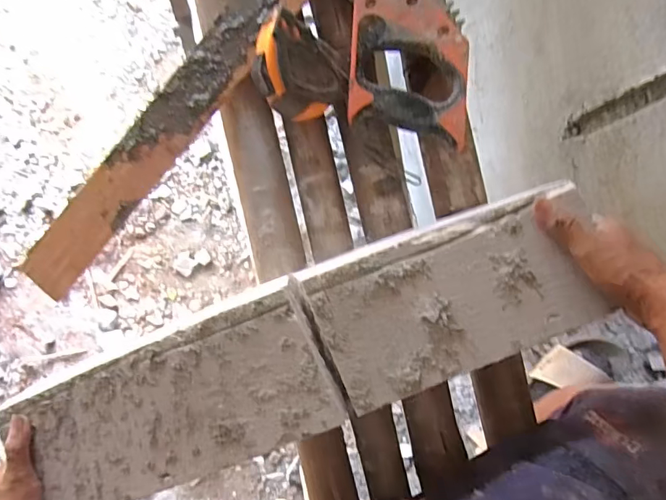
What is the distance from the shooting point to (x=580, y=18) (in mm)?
780

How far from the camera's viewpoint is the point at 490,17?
106.3cm

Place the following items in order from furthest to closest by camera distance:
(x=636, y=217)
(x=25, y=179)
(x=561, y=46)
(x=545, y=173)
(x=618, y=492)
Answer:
(x=25, y=179)
(x=545, y=173)
(x=561, y=46)
(x=636, y=217)
(x=618, y=492)

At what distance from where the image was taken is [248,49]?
48.1 centimetres

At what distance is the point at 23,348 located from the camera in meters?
2.185

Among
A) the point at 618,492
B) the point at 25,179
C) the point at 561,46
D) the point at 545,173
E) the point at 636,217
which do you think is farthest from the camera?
the point at 25,179

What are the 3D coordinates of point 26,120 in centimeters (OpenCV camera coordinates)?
(-148.7, -62.8, 218.7)

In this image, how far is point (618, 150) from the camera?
0.761 m

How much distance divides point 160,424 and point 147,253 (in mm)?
1942

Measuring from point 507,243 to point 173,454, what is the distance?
36.1 centimetres

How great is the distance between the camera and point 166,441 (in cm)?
43.1

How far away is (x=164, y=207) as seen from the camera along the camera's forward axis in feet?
7.241

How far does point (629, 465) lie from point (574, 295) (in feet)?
0.524

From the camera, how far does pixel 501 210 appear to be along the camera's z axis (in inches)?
17.01

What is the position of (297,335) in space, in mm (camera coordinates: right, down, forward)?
(-32, 76, 415)

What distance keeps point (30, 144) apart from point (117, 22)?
0.721 meters

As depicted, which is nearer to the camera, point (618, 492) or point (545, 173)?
point (618, 492)

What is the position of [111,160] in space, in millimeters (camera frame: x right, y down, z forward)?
(-231, -93, 476)

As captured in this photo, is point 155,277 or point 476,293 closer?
point 476,293

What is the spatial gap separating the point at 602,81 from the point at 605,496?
0.605 metres

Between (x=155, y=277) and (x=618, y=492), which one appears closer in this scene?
(x=618, y=492)

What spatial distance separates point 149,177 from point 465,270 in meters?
0.326

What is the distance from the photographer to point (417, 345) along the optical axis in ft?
1.386
